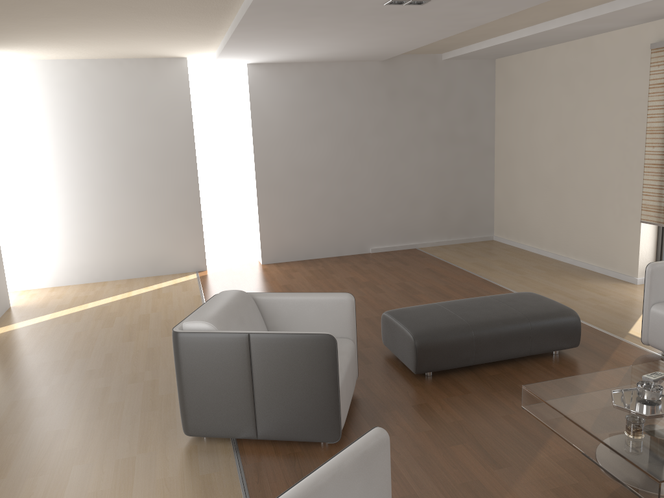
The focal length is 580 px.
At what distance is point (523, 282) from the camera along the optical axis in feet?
19.9

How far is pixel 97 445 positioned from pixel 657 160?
17.2ft

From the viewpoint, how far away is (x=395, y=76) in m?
7.52

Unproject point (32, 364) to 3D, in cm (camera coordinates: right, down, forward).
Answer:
(-234, 90, 448)

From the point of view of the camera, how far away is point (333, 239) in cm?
770

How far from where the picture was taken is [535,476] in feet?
9.04

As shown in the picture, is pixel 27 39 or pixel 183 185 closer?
pixel 27 39

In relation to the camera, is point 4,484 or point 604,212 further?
point 604,212

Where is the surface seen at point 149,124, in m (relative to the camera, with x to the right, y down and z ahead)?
(-2.16, -1.48, 6.81)

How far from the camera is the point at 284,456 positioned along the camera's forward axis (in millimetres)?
3026

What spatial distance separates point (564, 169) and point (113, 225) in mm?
5385

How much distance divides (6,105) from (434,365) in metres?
5.53

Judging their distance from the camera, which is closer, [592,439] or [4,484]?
[592,439]

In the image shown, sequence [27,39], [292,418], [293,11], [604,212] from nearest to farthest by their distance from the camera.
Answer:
[292,418] → [293,11] → [27,39] → [604,212]

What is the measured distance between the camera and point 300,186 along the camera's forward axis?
24.4 ft

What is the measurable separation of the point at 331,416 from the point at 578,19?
4.22 m

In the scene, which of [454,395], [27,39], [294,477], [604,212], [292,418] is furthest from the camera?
[604,212]

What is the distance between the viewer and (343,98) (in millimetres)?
7386

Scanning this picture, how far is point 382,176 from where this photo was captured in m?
7.72

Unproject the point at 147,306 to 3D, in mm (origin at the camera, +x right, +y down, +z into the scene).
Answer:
(-1884, 586, 5872)

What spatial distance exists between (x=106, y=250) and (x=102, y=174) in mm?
917

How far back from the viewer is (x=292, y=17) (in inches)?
169

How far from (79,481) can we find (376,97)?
5876mm
